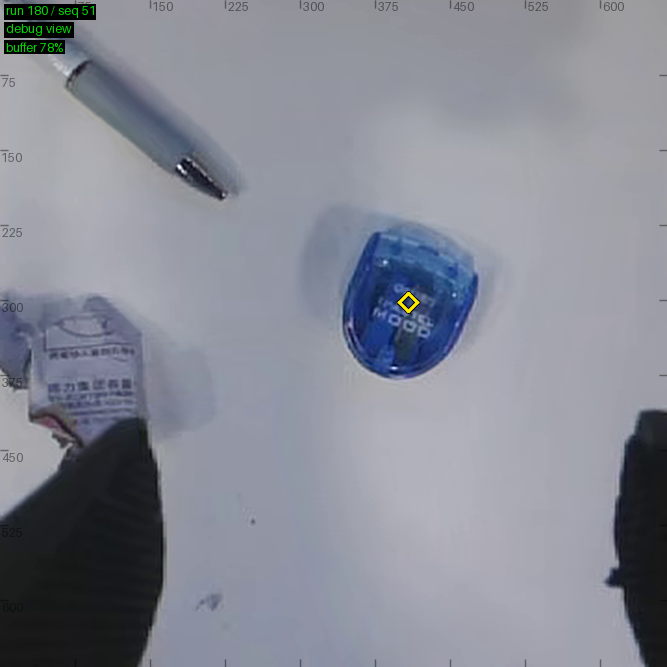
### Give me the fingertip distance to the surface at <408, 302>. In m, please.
0.146 m

